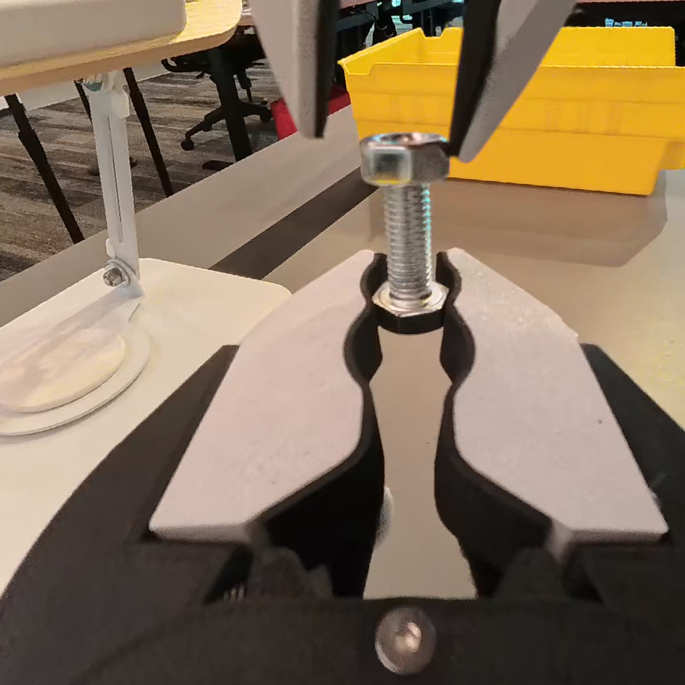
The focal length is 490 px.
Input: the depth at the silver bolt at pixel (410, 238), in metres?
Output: 0.099 metres
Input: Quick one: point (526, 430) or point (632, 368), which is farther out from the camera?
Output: Point (632, 368)
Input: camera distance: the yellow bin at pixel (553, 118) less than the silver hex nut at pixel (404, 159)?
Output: Nope
